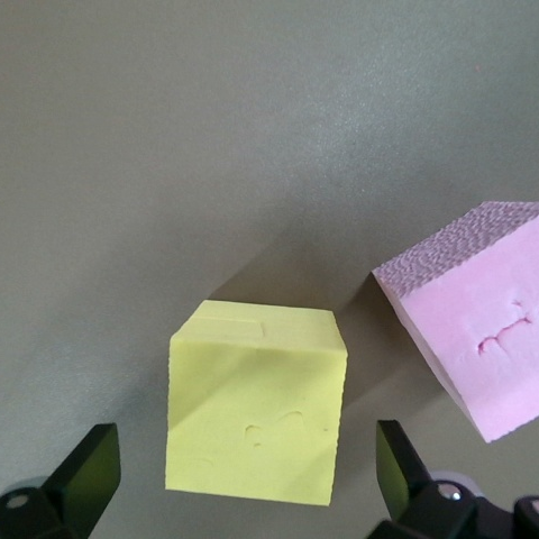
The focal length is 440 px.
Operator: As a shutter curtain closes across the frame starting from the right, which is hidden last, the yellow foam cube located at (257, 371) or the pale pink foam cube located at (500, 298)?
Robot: the yellow foam cube
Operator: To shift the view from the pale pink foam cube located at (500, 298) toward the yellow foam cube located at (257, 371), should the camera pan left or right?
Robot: left
